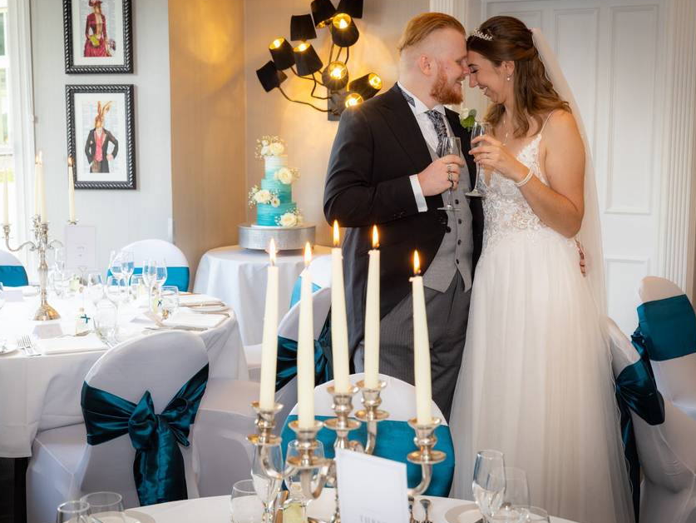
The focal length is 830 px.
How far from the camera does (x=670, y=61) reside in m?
4.91

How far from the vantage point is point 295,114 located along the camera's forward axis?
5.94m

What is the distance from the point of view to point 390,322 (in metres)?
2.73

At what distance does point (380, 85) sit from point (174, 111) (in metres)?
1.36

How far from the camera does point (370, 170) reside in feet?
9.04

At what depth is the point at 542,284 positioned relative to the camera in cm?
275

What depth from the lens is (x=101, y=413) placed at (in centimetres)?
234

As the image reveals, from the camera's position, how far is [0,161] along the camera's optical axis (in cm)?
513

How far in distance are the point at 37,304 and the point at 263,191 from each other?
2.08 meters

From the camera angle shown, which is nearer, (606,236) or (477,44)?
(477,44)

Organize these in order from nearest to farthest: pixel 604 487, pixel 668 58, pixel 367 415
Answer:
pixel 367 415 < pixel 604 487 < pixel 668 58

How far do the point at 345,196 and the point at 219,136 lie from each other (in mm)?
3192

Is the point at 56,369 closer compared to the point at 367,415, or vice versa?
the point at 367,415

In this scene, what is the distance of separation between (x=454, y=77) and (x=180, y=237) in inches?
113

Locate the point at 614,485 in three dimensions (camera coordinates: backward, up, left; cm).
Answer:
(-272, -73, -87)

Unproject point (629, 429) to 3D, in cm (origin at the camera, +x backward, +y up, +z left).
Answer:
(-261, -52, -88)

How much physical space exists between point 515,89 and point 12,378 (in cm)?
194

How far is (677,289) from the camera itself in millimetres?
3220

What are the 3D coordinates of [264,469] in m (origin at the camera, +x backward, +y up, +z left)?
(-1.17, -0.29, 0.12)

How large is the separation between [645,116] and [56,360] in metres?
3.92

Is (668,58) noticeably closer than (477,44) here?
No

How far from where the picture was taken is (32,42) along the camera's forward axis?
16.7 feet

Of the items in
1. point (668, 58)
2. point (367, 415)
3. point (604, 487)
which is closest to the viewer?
point (367, 415)
